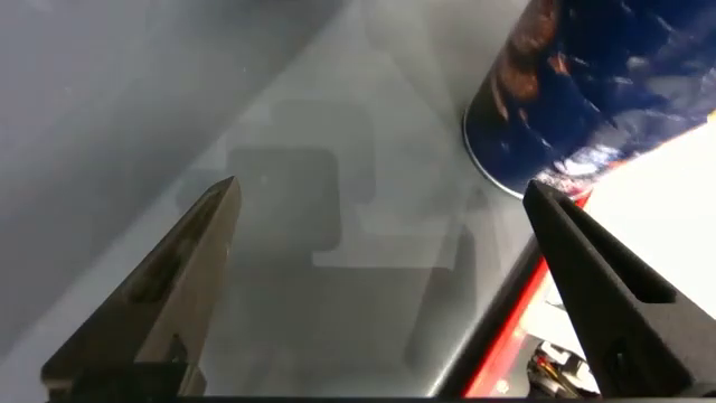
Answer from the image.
1. What's the camera depth reading for the point at (180, 236) in cm? Digits only.
9.2
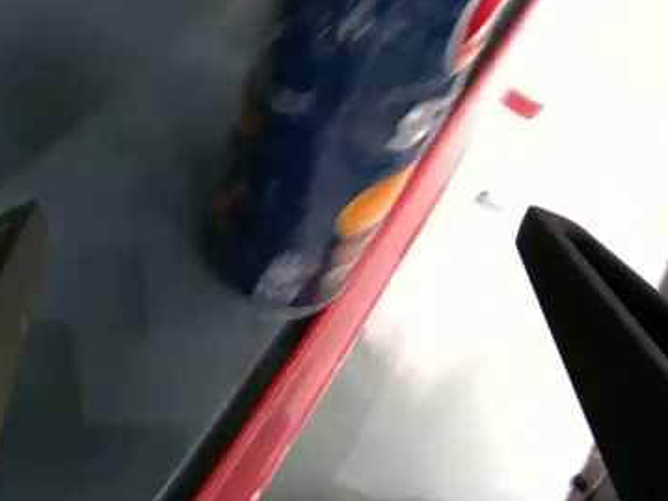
2. What's the camera depth reading for the point at (6, 43) in cm? Digits only.
28.3
